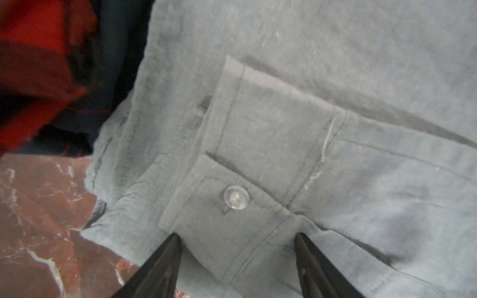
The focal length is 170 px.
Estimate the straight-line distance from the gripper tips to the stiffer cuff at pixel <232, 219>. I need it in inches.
0.6 inches
